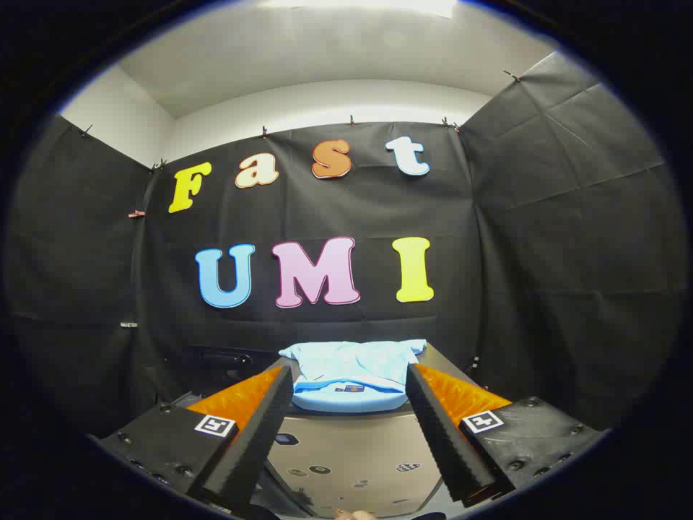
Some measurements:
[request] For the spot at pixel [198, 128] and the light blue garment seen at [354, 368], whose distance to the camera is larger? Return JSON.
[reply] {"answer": "spot at pixel [198, 128]"}
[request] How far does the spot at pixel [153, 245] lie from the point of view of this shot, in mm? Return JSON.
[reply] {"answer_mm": 1030}
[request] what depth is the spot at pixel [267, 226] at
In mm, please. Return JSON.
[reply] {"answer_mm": 1019}
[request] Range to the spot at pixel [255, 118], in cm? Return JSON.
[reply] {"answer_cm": 120.2}
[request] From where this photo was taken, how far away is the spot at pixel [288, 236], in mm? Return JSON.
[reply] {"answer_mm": 1004}
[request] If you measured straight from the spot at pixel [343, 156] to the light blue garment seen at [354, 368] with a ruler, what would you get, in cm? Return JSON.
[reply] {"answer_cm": 104.6}
